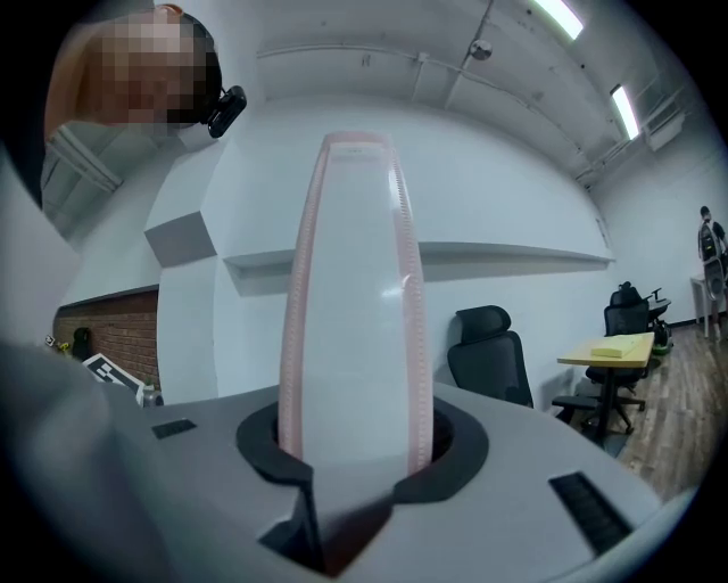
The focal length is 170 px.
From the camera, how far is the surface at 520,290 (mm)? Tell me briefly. I'd say 958 mm.
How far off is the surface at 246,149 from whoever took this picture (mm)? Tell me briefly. Its depth is about 750 mm.
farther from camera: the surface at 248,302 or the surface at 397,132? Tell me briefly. The surface at 397,132 is deeper.
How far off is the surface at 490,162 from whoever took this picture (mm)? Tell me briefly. That's 1026 mm.
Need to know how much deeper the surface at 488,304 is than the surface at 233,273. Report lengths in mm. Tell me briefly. About 176 mm.
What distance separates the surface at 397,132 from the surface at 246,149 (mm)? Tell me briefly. 1002 mm
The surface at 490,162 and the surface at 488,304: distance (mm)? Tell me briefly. Just about 1185 mm.
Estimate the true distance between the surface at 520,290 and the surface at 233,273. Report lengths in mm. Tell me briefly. It's about 1755 mm.
